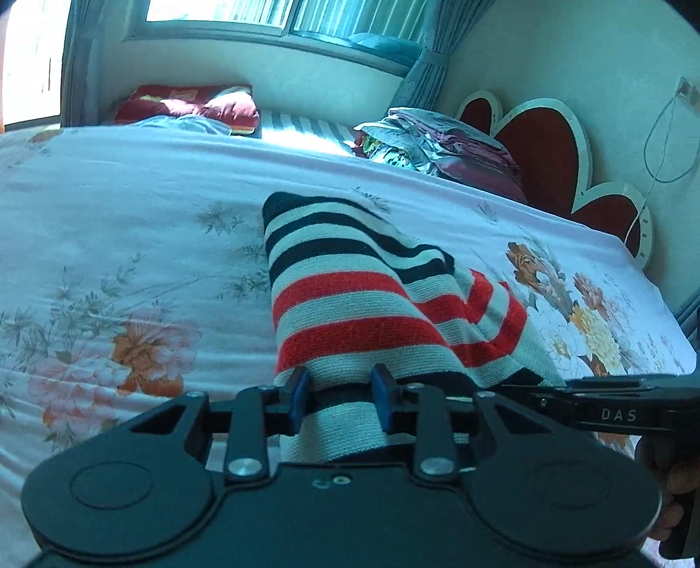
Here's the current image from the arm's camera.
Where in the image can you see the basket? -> The camera can't see the basket from here.
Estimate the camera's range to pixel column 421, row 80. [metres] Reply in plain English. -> The camera sees pixel column 421, row 80 at a depth of 1.523m.
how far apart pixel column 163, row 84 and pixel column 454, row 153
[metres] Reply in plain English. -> The estimated distance from pixel column 454, row 153 to pixel column 163, row 84 is 1.498m.
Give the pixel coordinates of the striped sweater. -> column 367, row 306
